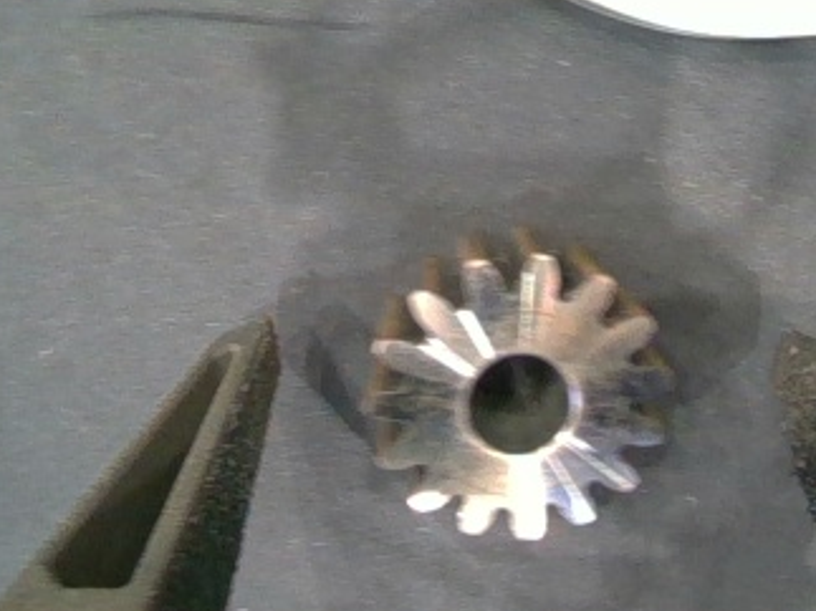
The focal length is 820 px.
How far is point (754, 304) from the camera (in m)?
0.139
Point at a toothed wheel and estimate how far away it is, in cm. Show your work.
Position in the image: (511, 397)
Edge pixels: (372, 396), (650, 396)
Apparent span = 650 - 372 = 278 px
Physical span ≈ 4.0 cm
Depth = focal length · physical span / apparent span = 820 · 4.0 / 278 = 11.8 cm
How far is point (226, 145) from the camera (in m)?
0.127
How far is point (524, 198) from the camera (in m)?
0.131
